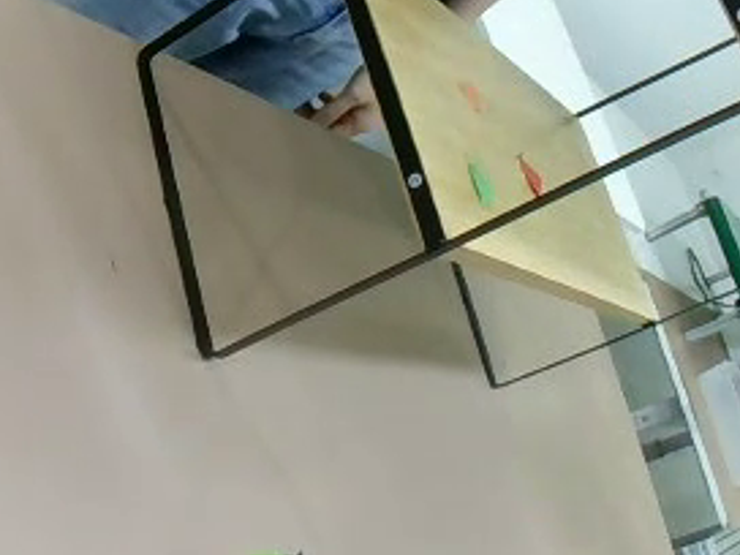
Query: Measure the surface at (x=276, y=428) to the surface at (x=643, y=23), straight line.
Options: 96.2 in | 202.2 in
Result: 96.2 in
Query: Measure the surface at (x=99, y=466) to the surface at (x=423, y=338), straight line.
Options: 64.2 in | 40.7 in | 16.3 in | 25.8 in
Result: 16.3 in
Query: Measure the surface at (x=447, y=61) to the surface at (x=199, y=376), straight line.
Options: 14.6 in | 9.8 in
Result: 9.8 in
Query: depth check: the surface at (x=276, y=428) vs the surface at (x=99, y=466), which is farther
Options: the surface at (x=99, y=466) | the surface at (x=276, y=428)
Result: the surface at (x=276, y=428)
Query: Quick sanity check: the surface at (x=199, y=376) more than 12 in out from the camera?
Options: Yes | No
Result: Yes
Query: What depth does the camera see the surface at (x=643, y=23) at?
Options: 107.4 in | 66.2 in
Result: 107.4 in
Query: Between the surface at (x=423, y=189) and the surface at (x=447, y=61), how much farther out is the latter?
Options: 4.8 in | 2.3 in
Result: 4.8 in
